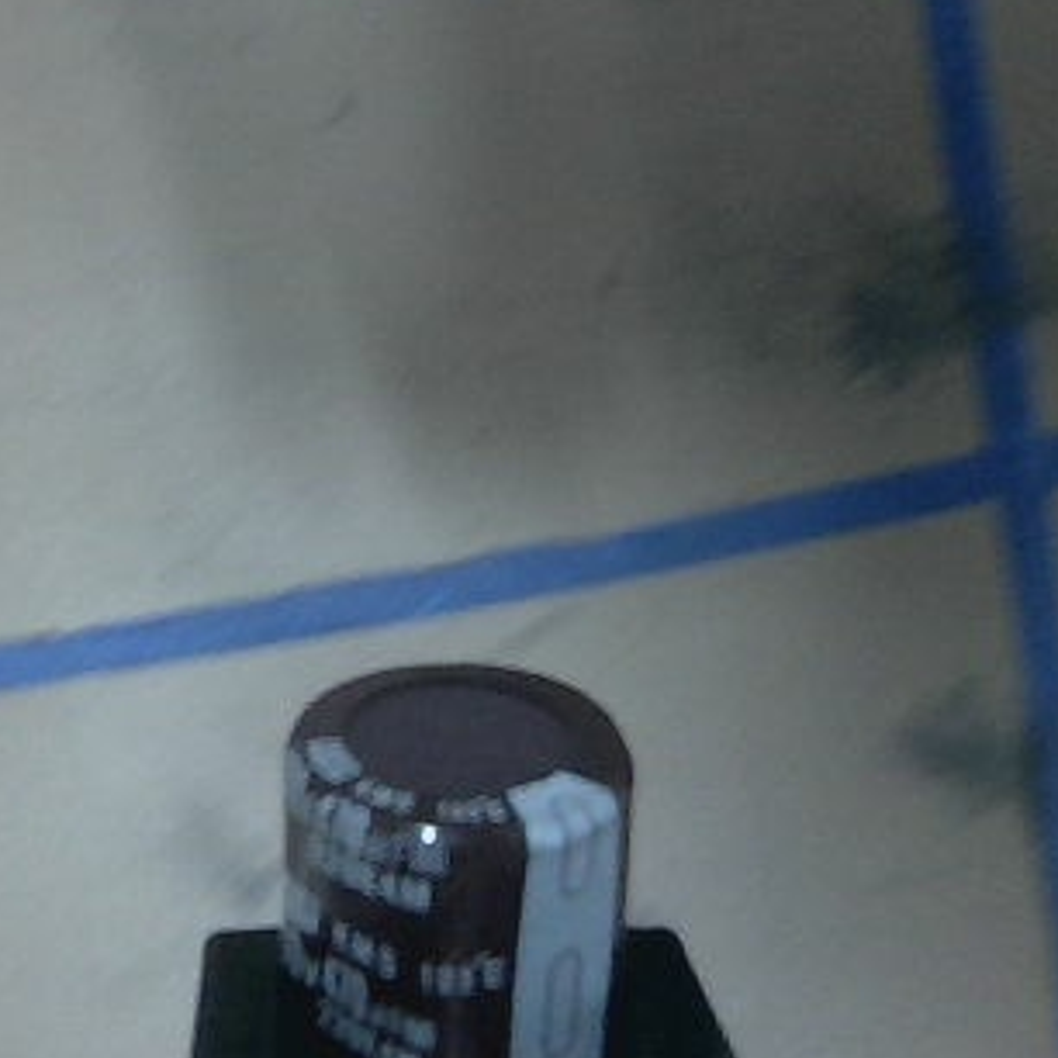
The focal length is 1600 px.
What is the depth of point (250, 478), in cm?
32.0
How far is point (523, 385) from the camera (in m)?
0.313
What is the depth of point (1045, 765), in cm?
31.8
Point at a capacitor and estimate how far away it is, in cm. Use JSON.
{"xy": [454, 793], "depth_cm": 13.2}
